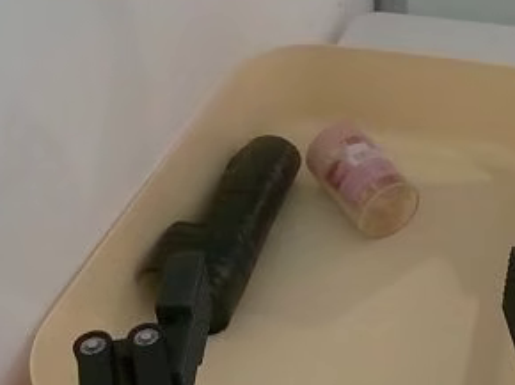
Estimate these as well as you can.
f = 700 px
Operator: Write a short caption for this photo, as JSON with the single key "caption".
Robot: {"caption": "A dark, rounded object and a pink cylindrical container lying in a pale yellow tray"}
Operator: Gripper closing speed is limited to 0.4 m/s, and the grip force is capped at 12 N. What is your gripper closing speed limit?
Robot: 0.4 m/s
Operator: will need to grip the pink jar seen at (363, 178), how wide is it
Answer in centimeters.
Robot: 4.8 centimetres.
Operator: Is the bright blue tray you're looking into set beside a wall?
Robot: The tray is beside a pale wall, but it's pale yellow, not bright blue.
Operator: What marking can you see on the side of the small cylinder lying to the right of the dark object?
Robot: It has a pink wrap with a small whitish patch and some darker pink areas.
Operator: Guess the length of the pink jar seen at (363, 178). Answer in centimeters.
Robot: 9.0 centimetres.
